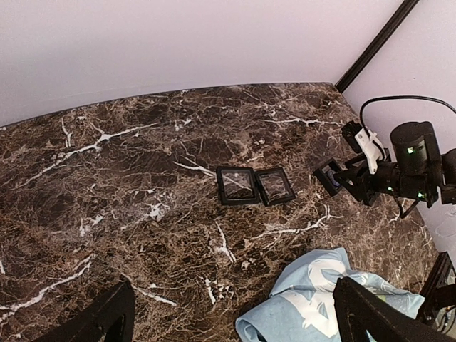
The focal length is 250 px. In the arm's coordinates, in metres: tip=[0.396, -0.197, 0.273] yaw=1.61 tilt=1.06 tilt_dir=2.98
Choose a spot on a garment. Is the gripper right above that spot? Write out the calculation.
Garment: at (298, 313)
Going straight down, the gripper lands at: (167, 311)
Gap right in the picture ≈ 0.179 m
Gap up in the picture ≈ -0.007 m
Picture right, in the arm's axes = (cos(yaw), sin(yaw)) = (cos(1.61), sin(1.61)) = (-0.039, 0.999)
Picture up, in the arm's axes = (-sin(yaw), cos(yaw)) = (-0.999, -0.039)
Move = gap right × picture right + gap up × picture up = 0.179 × (-0.039, 0.999) + (-0.007) × (-0.999, -0.039) = (0.000, 0.179) m
Goal = tip + move = (0.396, -0.197) + (0.000, 0.179) = (0.396, -0.018) m
Length of the move = √(0.000² + 0.179²) = 0.179 m
Lined up (within 0.02 m)? 0.179 ≥ 0.02, so no
